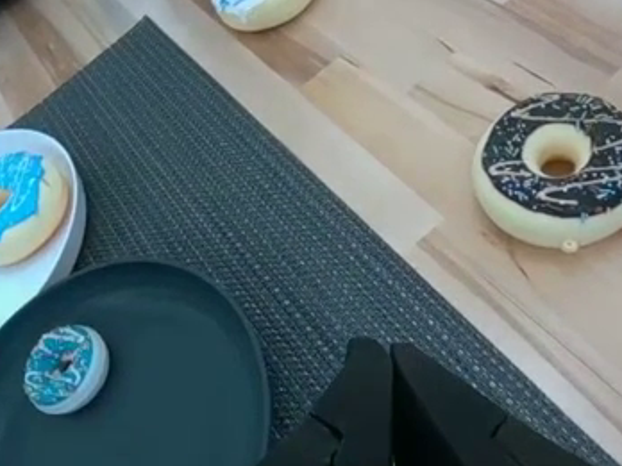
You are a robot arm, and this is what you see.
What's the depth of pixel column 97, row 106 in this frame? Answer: 46.4 cm
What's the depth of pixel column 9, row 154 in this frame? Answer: 41.0 cm
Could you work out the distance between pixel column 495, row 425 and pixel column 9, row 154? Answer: 41.8 cm
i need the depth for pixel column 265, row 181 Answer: 36.5 cm
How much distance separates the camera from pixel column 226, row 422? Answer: 27.9 cm
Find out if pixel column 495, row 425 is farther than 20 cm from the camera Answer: no
